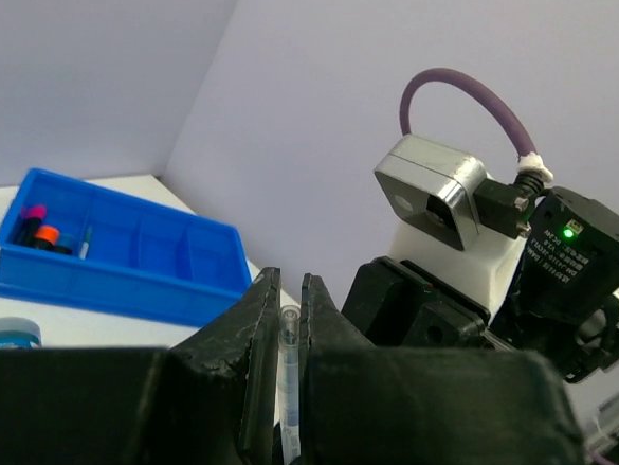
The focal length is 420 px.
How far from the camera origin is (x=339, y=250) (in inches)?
32.86

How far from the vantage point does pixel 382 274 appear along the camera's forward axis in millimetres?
189

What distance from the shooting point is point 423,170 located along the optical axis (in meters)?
0.17

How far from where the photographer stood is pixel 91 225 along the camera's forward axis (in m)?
0.69

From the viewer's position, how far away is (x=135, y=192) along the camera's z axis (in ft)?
2.83

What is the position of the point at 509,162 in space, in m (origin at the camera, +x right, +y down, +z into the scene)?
(0.324, -0.113, 0.671)

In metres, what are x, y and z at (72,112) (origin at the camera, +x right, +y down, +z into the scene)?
(-0.398, -0.201, 0.693)

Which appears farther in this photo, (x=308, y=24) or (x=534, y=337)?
(x=308, y=24)

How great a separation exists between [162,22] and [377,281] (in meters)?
0.71

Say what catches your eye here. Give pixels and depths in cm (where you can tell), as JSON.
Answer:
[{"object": "tub", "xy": [3, 334], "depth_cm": 41.5}, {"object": "tray", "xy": [120, 266]}]

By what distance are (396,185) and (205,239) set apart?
25.27 inches

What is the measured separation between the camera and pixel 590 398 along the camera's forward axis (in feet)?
2.28

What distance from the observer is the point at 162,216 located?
0.72 metres

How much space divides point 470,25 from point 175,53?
1.722ft

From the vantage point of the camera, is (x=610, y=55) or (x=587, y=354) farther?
(x=610, y=55)

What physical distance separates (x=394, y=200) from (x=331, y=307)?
9.3 cm

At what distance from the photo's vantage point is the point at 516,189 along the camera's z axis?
0.505ft

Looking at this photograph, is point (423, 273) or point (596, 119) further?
point (596, 119)
